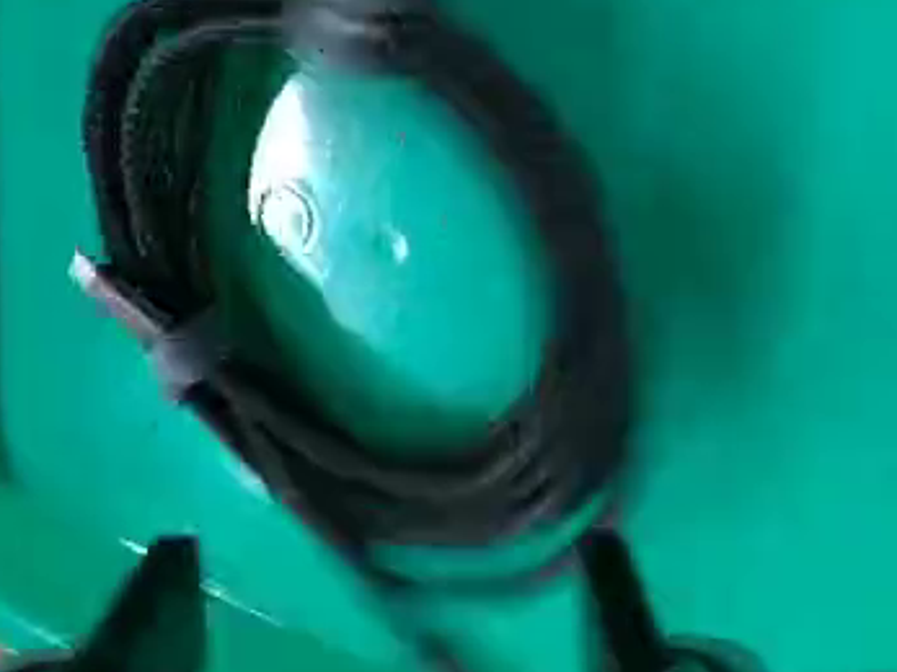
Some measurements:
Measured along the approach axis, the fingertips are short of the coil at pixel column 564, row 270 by 1.0 inches.
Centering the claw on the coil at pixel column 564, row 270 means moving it 1.1 inches to the right and 1.7 inches up.
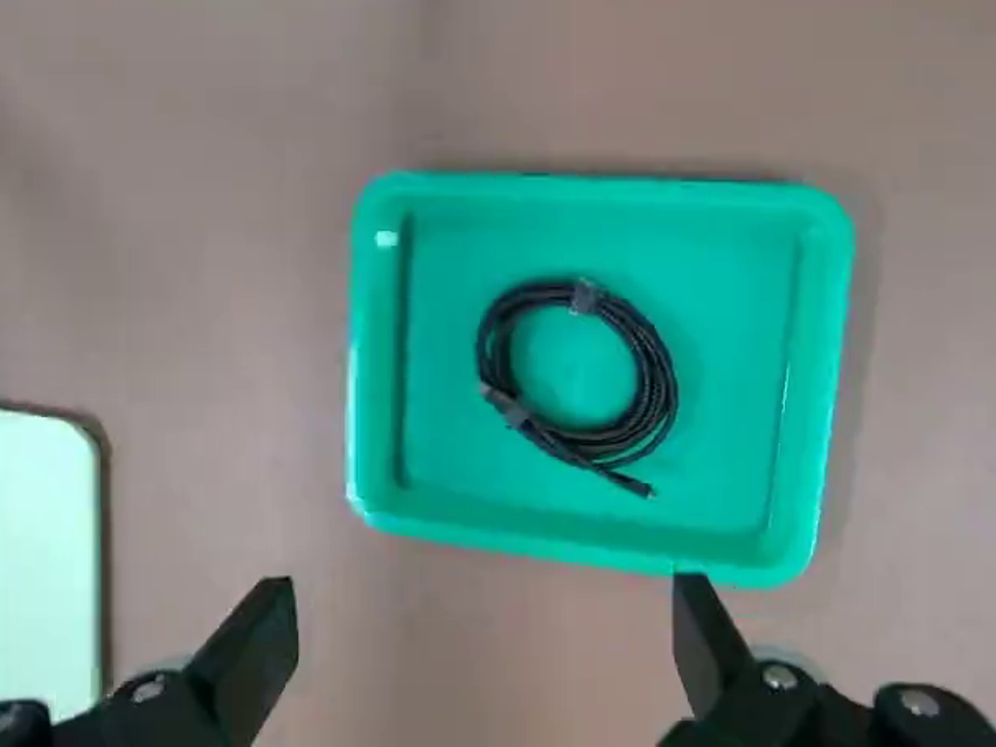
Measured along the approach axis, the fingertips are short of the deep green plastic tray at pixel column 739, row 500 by 11.2 inches.
